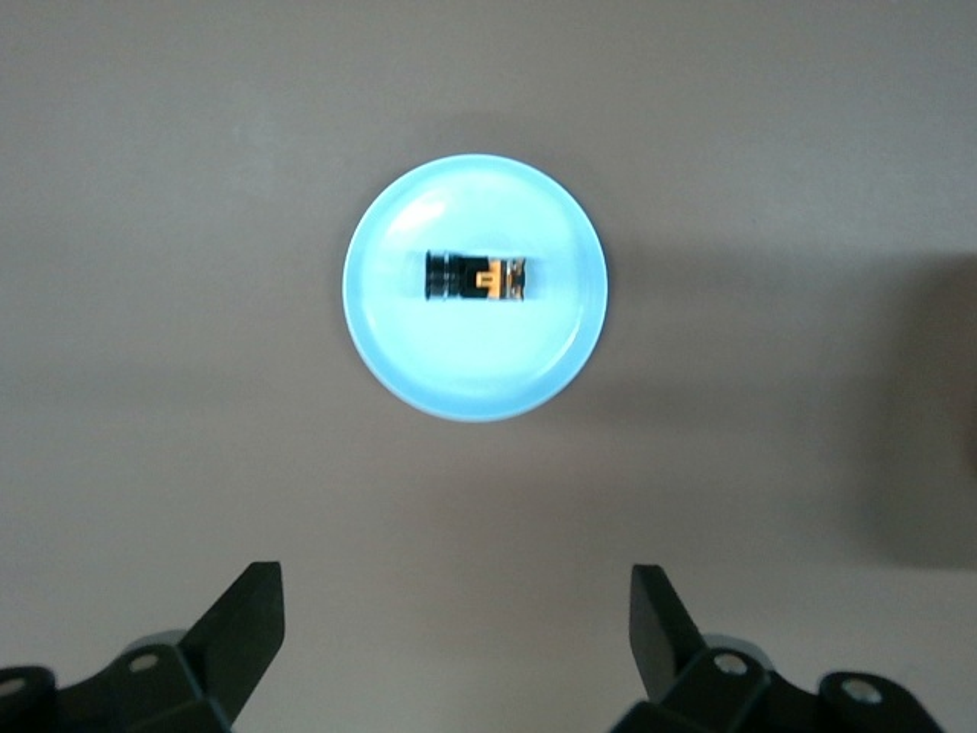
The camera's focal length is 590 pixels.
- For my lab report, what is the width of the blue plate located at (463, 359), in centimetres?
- I'd estimate 18.5 centimetres.
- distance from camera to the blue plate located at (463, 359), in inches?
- I'd estimate 17.2 inches.
